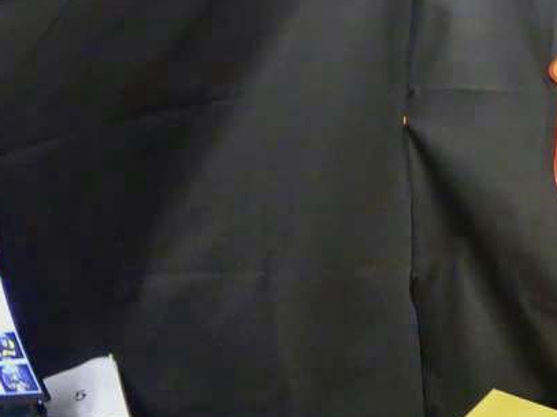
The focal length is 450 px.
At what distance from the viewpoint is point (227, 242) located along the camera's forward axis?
79.7 centimetres

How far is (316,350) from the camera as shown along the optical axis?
0.794 metres

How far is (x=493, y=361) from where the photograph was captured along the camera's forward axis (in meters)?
0.633

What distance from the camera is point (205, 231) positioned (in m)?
0.804

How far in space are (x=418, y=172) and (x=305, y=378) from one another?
0.495 m

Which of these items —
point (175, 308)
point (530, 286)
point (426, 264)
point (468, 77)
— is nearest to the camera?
point (530, 286)

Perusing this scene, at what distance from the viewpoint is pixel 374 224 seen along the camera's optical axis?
2.429 ft

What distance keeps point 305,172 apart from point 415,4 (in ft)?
1.261

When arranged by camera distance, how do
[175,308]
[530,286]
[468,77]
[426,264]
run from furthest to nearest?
[175,308]
[426,264]
[468,77]
[530,286]

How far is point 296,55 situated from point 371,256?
1.388ft

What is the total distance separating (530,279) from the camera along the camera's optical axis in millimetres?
540

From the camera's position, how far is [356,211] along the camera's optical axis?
29.26 inches

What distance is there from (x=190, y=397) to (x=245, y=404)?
0.130m

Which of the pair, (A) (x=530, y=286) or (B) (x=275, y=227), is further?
(B) (x=275, y=227)

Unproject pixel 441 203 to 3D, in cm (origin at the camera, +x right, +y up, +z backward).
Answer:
(26.9, 1.4, -68.9)

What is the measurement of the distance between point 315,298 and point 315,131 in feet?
1.096

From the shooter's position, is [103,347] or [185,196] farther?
[103,347]

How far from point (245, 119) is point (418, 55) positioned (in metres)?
0.310

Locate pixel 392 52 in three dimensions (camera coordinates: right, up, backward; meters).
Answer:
(0.164, 0.308, -0.693)

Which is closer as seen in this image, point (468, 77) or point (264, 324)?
point (468, 77)

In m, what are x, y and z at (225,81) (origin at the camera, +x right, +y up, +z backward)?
(-0.110, 0.246, -0.731)

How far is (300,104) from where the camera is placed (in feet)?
2.399

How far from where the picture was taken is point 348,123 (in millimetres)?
725
